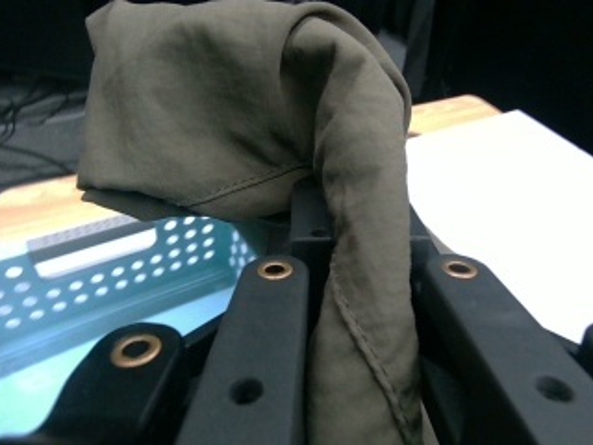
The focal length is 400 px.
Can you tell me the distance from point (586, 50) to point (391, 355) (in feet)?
4.056

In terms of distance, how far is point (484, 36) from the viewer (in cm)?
127.7

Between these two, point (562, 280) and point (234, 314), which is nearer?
point (234, 314)

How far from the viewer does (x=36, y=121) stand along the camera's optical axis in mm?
1637

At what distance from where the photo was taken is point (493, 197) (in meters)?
0.534

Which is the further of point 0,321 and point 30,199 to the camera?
point 30,199

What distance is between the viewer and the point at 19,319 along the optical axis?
0.288 meters

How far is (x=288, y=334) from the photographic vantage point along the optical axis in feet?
0.200

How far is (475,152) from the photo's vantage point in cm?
60.3

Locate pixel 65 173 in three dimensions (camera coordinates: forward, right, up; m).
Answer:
(1.446, -0.812, 0.174)

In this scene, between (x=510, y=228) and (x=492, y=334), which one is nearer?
(x=492, y=334)

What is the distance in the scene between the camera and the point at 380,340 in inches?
2.82

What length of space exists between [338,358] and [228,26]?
8.4cm

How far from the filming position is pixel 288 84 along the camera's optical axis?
104mm

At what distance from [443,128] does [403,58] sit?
3.577ft

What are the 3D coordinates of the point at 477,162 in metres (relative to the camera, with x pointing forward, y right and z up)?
(0.588, 0.270, 0.090)

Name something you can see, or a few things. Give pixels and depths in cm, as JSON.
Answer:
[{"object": "basket", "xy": [60, 299], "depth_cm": 29.9}, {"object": "cloth", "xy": [356, 279], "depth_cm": 7.7}]

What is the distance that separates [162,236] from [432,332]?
272 mm
